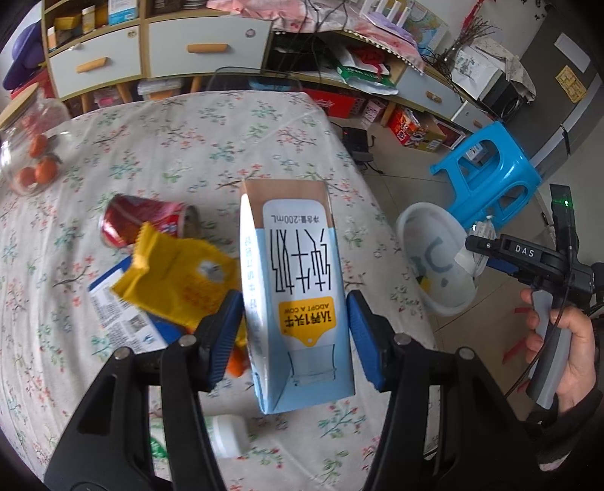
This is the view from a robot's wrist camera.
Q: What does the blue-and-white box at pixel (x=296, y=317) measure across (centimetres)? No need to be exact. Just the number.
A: 5
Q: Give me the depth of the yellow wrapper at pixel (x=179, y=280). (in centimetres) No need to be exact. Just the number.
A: 14
